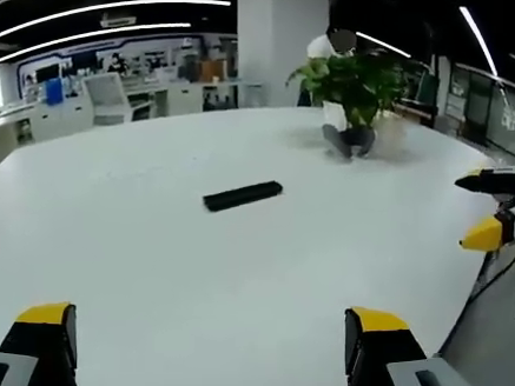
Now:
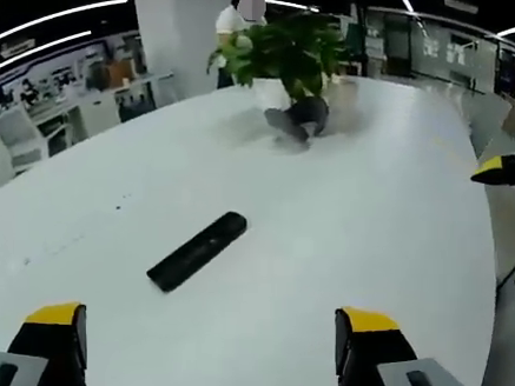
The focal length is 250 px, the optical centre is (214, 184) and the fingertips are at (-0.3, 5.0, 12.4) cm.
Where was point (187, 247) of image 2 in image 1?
[235, 192]
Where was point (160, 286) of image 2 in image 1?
[209, 207]
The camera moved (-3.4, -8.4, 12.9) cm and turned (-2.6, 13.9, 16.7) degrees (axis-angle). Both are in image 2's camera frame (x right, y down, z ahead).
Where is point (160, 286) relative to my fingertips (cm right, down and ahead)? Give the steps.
In image 1: (209, 207)
Lens distortion: too large to triangulate
Depth by eye ~ 26.8 cm
Right of the camera ~ -6.2 cm
Down from the camera ~ 11.9 cm
From the fingertips = (right, down, depth) - fingertips = (-6.2, 11.9, 26.8) - (-0.3, 5.0, 12.4) = (-5.9, 6.9, 14.4) cm
Between the fingers? no
